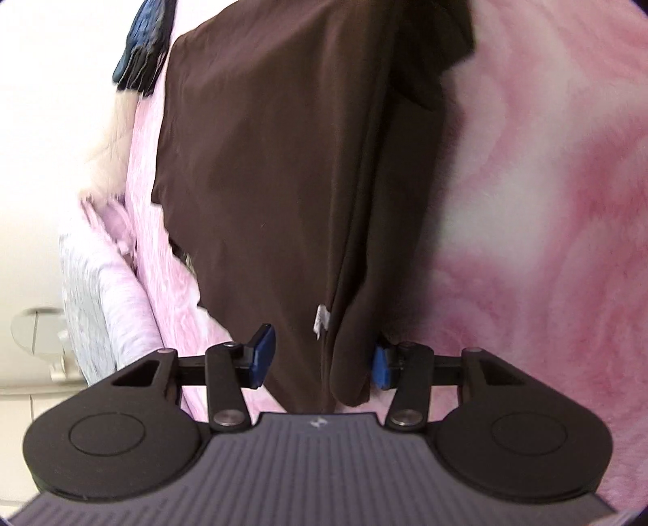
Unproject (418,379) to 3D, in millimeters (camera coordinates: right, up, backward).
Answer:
(27, -32, -78)

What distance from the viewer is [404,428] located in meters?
0.058

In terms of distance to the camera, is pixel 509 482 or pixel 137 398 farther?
pixel 137 398

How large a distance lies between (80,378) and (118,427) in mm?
1270

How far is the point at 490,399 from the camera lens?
61 millimetres

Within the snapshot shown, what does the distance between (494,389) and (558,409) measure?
0.019m

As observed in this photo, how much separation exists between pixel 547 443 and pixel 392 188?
0.104 m

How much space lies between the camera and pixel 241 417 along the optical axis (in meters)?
0.061

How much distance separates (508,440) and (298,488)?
0.044 m

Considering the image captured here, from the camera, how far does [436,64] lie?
0.344ft

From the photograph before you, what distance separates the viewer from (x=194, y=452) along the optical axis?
48mm

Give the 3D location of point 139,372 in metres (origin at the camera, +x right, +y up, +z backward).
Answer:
(-0.057, -0.034, -0.078)

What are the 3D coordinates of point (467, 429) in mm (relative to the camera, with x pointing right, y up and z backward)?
(32, -36, -53)

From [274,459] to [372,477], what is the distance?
1.9 cm

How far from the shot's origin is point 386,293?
0.125 m

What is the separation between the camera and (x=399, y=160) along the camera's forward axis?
11.5 centimetres

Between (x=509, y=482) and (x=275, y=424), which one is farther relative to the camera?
(x=275, y=424)

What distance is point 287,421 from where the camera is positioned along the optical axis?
6.0 centimetres

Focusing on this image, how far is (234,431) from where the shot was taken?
57 millimetres

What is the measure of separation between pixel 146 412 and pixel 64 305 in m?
1.078
